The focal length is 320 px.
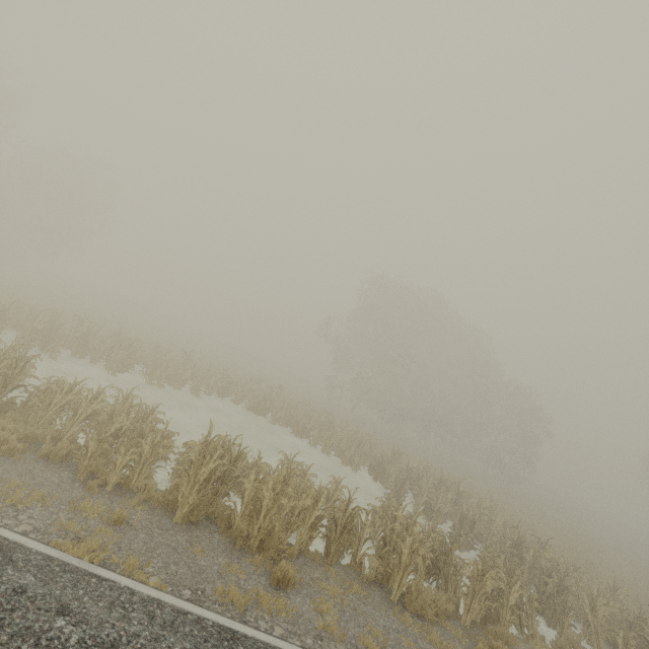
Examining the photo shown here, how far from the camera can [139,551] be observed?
611cm

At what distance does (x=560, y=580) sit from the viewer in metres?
10.8

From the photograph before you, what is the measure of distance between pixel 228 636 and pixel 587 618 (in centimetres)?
1174

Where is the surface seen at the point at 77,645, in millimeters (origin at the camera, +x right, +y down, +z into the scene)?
(-3044, 3956, 4000)

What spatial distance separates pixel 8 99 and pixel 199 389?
35.0 metres

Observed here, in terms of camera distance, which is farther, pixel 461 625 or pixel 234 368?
pixel 234 368

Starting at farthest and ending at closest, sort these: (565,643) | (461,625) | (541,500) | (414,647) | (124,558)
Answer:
1. (541,500)
2. (565,643)
3. (461,625)
4. (414,647)
5. (124,558)

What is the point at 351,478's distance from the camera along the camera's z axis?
59.2 feet

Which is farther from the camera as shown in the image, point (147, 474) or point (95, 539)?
point (147, 474)

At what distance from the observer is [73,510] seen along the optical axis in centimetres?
637

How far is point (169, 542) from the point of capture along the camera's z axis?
21.9 ft

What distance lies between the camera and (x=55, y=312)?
56.9 ft

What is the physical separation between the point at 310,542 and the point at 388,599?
2388 millimetres

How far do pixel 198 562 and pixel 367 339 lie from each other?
96.2 ft

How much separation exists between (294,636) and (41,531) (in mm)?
4754

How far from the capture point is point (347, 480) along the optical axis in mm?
17531

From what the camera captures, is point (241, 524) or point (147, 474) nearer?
point (241, 524)

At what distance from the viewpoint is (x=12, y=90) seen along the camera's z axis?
3206 centimetres

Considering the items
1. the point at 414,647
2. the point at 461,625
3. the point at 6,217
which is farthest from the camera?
the point at 6,217
